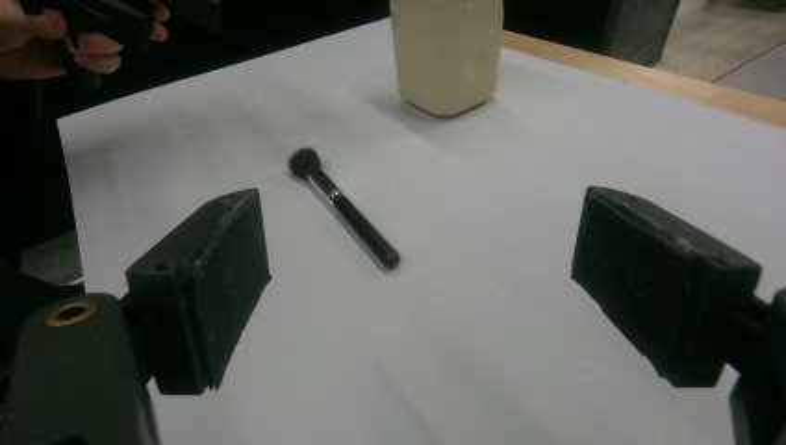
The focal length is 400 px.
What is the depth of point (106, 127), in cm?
46.0
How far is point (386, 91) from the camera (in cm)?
45.2
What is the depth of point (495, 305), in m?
0.225
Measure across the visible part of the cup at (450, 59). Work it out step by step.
Actual size ≈ 9.6 cm
Edges: (395, 59), (497, 59)
Size in pixels = 497 − 395 = 102 px
